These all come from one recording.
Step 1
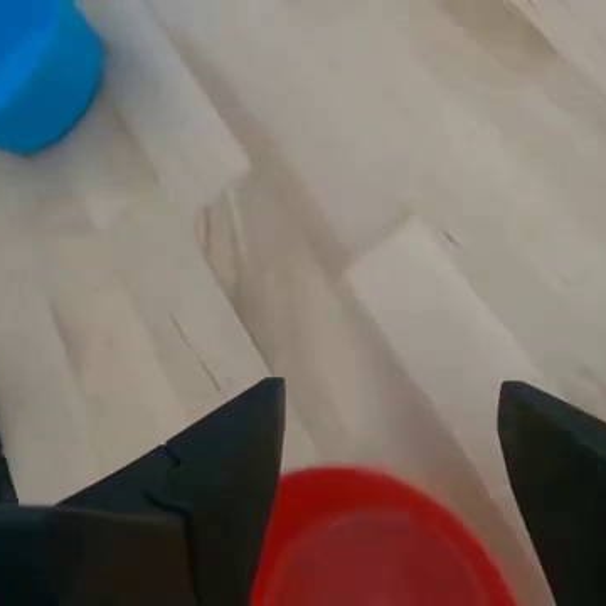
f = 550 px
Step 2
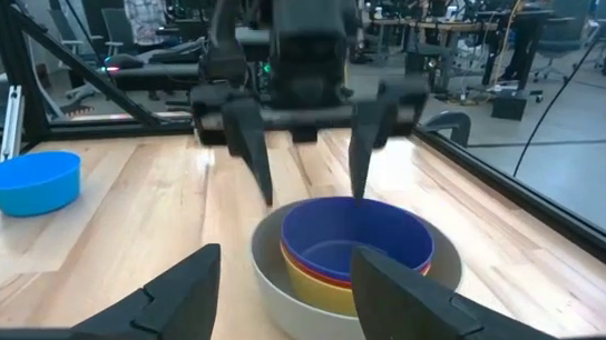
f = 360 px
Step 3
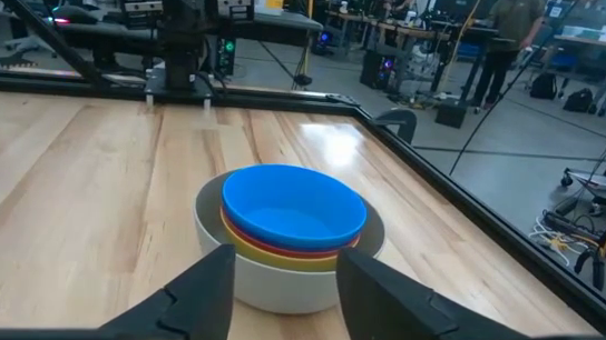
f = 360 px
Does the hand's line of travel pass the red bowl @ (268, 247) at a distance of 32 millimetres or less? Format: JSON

{"answer": false}

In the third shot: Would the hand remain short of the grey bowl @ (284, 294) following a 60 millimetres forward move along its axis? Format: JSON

{"answer": true}

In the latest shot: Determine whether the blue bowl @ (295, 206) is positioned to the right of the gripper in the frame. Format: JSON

{"answer": true}

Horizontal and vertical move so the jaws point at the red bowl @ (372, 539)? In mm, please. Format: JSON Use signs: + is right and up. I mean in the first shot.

{"right_mm": -2, "up_mm": -103}

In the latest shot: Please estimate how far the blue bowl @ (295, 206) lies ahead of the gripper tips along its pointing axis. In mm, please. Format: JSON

{"answer_mm": 232}

